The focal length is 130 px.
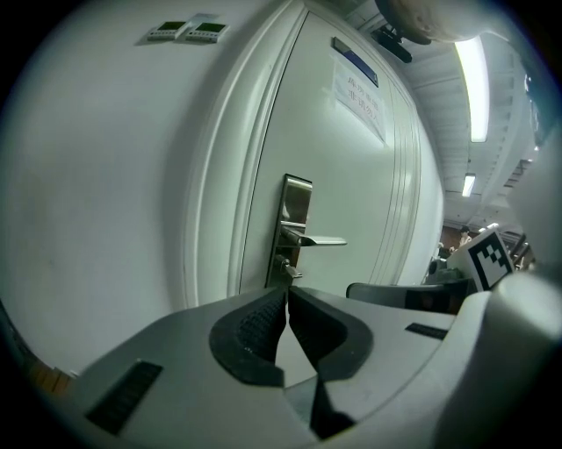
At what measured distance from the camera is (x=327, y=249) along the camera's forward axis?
357 millimetres

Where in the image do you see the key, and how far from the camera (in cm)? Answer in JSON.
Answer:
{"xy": [288, 271], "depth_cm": 29.8}

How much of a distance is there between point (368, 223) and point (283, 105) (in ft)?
1.45

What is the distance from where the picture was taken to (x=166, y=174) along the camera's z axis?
174 mm

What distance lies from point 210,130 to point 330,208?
312 millimetres

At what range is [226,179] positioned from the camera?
0.21 m

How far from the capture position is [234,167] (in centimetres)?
21.4

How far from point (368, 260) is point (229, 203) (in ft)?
1.77

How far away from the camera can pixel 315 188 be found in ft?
1.00

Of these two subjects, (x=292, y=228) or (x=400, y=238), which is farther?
(x=400, y=238)

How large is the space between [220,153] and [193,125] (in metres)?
0.08

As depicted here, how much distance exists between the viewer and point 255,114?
0.21 metres

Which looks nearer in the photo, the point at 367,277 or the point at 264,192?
the point at 264,192

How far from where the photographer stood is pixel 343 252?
39.0cm

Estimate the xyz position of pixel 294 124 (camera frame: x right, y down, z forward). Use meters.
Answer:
(0.027, -0.223, 0.256)

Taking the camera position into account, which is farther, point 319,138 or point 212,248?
point 319,138

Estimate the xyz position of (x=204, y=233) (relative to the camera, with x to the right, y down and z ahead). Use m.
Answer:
(-0.131, 0.017, 0.203)

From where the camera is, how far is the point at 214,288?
23.0 centimetres
